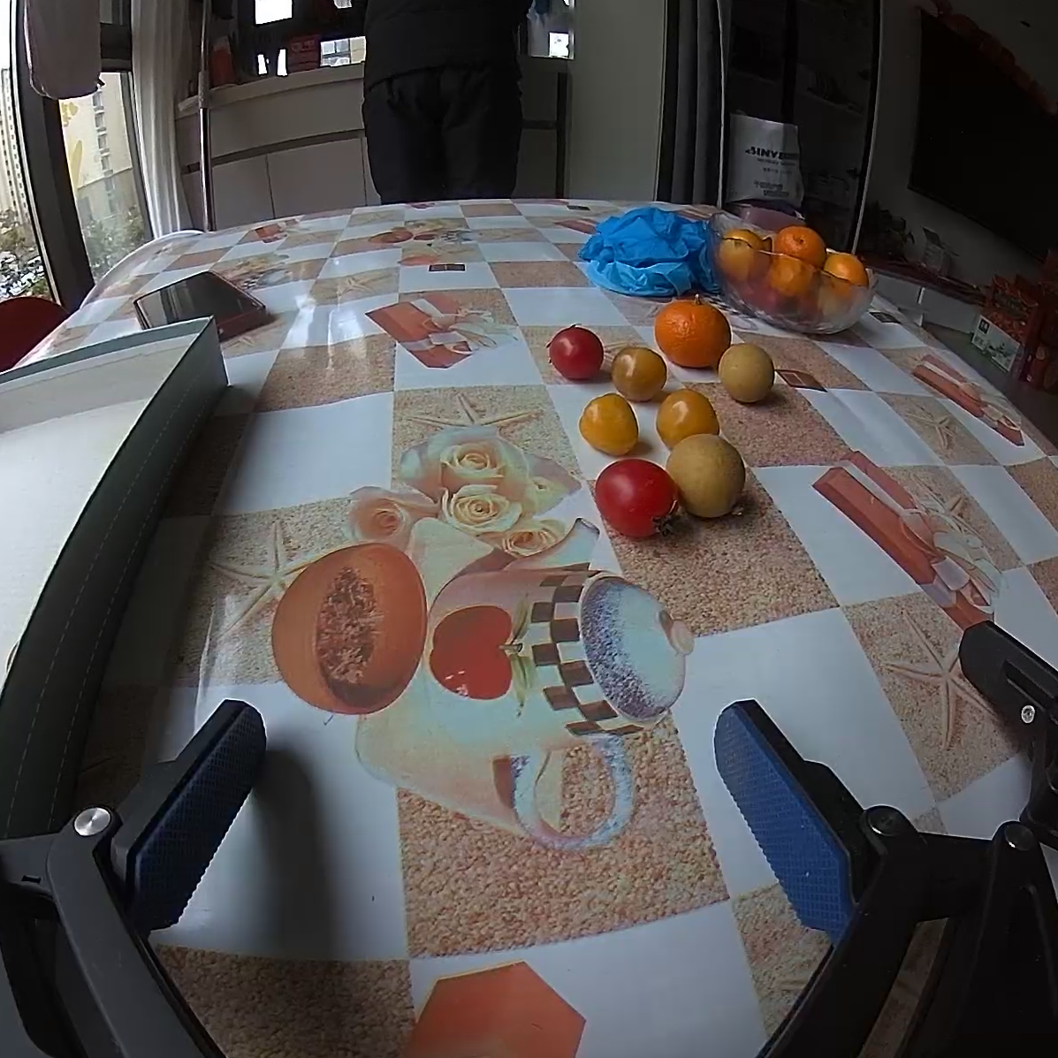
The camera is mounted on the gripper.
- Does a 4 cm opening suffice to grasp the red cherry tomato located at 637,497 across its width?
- Yes.
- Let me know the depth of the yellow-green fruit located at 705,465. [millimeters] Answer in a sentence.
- The depth of the yellow-green fruit located at 705,465 is 149 mm.
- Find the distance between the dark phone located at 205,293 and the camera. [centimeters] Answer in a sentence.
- Measured from the camera, the dark phone located at 205,293 is 32.3 cm away.
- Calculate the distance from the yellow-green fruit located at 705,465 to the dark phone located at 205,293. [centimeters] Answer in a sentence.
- The dark phone located at 205,293 lies at a distance from the yellow-green fruit located at 705,465 of about 35.6 cm.
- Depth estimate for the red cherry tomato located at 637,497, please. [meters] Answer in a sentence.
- Seen from the camera, the red cherry tomato located at 637,497 lies at a depth of 0.145 m.
